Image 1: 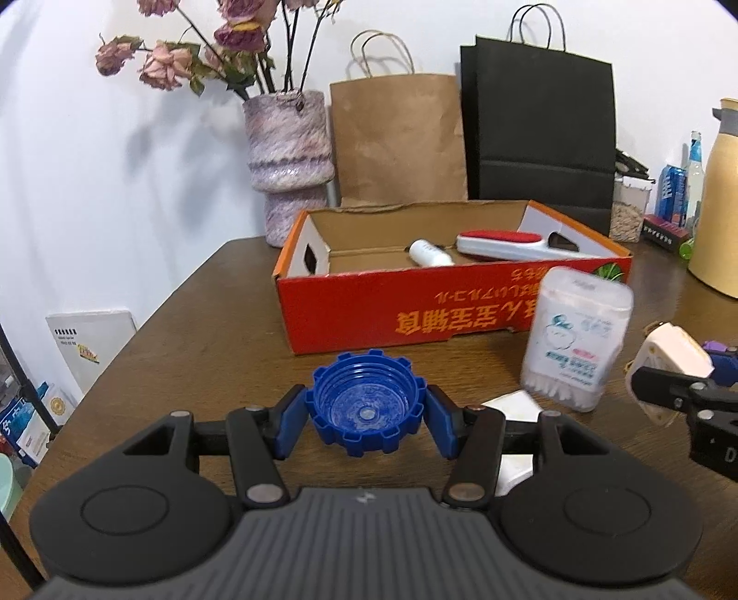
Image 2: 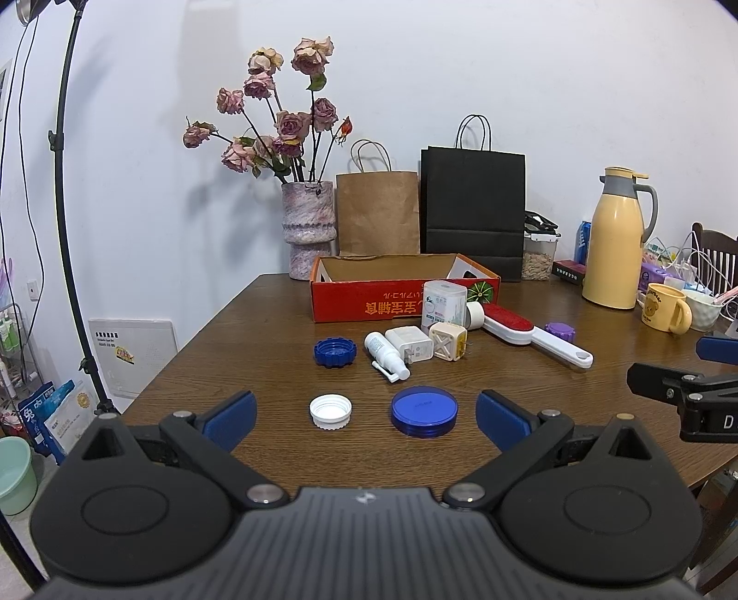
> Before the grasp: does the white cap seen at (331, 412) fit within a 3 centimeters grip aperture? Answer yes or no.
No
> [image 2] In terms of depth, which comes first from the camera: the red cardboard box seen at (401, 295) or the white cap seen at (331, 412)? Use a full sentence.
Between the red cardboard box seen at (401, 295) and the white cap seen at (331, 412), the one that comes first in depth is the white cap.
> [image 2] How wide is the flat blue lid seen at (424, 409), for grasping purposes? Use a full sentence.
A grasp on the flat blue lid seen at (424, 409) requires a jaw opening of about 6.6 centimeters.
